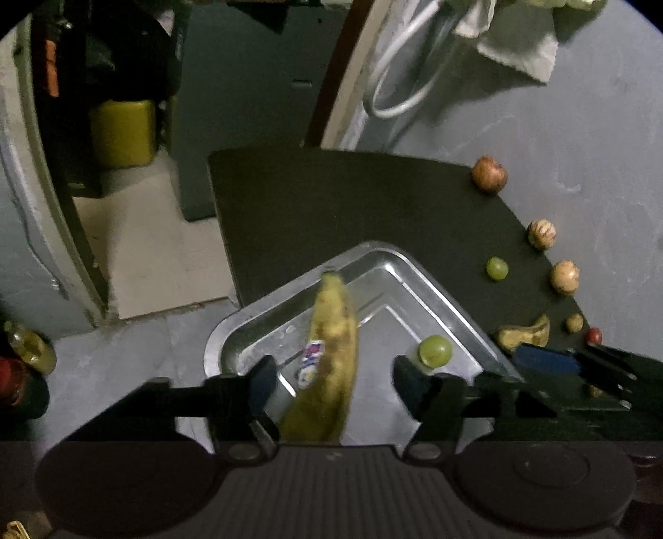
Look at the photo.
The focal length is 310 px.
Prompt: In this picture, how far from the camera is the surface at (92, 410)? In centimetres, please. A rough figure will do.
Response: Roughly 66 cm.

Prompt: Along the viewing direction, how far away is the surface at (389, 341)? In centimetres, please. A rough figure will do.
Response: Roughly 24 cm.

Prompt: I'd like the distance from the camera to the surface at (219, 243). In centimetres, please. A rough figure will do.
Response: Roughly 114 cm.

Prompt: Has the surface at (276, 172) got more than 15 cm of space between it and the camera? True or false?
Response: True.

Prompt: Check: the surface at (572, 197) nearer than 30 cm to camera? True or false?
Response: False.

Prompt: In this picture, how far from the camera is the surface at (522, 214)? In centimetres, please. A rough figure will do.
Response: Roughly 46 cm.

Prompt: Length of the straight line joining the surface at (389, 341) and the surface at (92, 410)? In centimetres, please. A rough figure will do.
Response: Roughly 95 cm.

